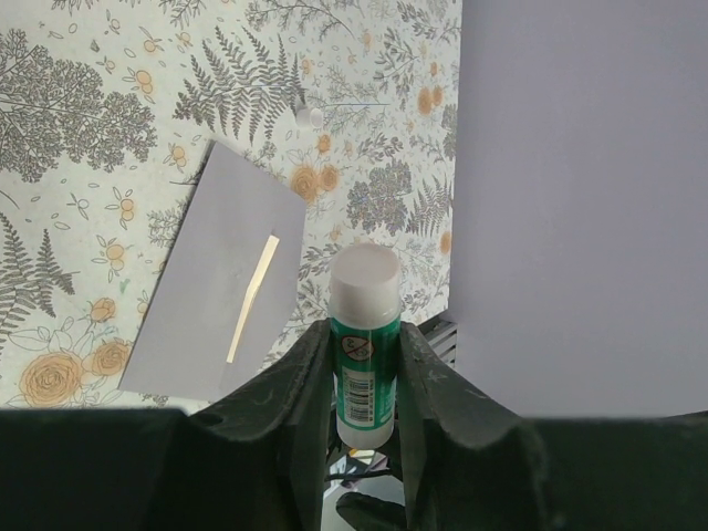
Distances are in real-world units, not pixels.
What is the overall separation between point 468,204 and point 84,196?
63.5 centimetres

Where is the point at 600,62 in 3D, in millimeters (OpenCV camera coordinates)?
(357, -294, 675)

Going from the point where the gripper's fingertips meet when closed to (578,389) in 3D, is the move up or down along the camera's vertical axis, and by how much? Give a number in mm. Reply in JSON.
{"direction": "down", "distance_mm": 189}

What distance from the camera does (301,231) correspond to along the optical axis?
0.521 metres

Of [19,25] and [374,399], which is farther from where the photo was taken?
[19,25]

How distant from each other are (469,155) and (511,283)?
23.4 centimetres

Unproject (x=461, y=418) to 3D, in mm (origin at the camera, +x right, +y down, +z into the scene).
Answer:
(17, 24, 73)

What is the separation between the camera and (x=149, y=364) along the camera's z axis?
1.306 feet

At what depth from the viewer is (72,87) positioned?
0.324m

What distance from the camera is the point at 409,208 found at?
69.9 centimetres

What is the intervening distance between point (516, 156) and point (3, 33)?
0.678 meters

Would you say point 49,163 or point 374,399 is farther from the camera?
point 49,163

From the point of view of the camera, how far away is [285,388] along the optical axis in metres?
0.090

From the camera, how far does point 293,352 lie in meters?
0.112

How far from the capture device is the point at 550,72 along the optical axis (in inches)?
28.23

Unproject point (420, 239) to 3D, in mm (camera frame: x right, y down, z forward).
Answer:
(105, -41, 741)

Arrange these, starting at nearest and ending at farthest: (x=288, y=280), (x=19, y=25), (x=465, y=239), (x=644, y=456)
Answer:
(x=644, y=456), (x=19, y=25), (x=288, y=280), (x=465, y=239)

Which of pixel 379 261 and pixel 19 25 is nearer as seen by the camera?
pixel 379 261

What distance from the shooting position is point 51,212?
0.324 metres

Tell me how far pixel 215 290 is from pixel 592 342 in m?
0.609

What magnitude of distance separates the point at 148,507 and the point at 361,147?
0.576 meters

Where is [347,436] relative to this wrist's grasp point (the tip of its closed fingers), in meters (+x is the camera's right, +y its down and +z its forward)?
(-0.005, 0.036, 0.008)

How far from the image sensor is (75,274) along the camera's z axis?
0.342m

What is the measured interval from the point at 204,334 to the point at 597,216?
59.6 centimetres

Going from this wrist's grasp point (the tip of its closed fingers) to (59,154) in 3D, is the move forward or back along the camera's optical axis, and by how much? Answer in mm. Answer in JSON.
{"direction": "forward", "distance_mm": 174}

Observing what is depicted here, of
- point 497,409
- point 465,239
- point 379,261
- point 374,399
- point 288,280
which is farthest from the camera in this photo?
point 465,239

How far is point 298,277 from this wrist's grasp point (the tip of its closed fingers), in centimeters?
38.5
